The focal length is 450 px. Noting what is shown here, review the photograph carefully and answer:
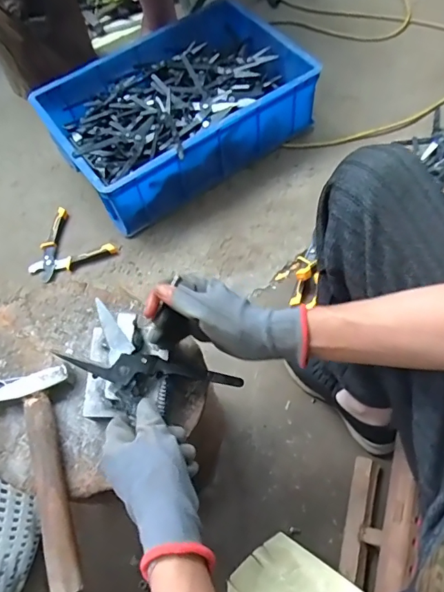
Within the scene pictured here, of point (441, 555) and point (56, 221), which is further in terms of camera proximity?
point (56, 221)

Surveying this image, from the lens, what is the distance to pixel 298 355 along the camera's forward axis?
40.4 centimetres

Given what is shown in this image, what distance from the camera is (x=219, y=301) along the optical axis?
40.9cm

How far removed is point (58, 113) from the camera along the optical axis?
3.277 feet

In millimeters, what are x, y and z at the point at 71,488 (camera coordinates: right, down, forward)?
(-149, 191, 448)

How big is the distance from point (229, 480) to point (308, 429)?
153 mm

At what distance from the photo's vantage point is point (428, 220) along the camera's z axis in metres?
0.394

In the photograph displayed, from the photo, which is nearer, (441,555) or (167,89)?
(441,555)

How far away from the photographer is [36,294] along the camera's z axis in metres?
0.542

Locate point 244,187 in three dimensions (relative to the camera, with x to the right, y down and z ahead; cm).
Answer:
(4.9, -23.4, 98.8)

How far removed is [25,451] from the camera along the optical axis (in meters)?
0.465

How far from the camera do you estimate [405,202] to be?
394mm

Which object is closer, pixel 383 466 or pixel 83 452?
pixel 83 452

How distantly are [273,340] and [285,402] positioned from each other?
394 mm

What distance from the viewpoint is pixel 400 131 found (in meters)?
1.009

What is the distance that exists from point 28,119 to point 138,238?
491 mm

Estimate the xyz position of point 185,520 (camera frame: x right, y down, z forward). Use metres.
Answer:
(-0.026, 0.162, 0.324)

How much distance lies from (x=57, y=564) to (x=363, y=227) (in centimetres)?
40.7

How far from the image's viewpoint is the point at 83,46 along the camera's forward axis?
1118 millimetres

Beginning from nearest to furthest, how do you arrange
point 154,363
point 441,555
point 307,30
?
point 441,555 → point 154,363 → point 307,30

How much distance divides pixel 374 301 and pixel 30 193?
88.7 centimetres

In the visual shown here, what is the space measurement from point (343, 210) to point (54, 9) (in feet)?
3.006

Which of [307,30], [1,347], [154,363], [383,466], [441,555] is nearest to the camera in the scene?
[441,555]
